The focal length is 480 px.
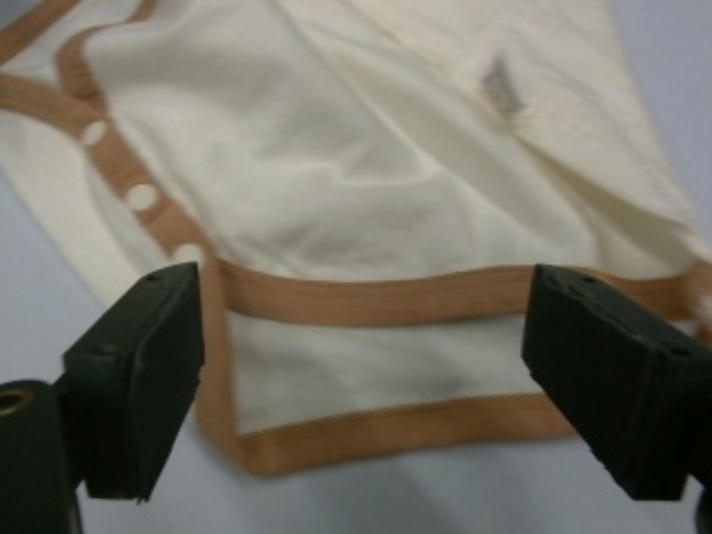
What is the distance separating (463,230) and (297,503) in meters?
0.087

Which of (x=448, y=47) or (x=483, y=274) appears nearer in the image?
(x=483, y=274)

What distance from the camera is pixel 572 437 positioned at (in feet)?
0.410

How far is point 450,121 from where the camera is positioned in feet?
0.519

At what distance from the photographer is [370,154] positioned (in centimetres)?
15.1

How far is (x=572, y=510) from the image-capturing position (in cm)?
11.9

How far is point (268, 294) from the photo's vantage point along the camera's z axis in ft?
0.435

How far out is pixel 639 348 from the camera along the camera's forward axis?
0.070 m

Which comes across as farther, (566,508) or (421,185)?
(421,185)

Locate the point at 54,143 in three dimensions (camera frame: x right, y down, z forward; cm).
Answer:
(-9.9, -4.1, 15.1)

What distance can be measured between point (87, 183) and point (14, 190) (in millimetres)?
23

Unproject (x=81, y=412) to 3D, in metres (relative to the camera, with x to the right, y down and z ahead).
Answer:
(-0.036, 0.019, 0.061)

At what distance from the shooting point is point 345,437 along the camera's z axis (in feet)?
0.397

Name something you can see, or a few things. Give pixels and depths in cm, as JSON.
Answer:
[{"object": "bodysuit", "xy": [354, 143], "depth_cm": 15.0}]

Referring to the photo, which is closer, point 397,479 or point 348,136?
point 397,479

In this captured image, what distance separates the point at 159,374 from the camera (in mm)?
71

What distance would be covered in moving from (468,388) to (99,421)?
0.093 meters

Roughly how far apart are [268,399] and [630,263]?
4.30 inches
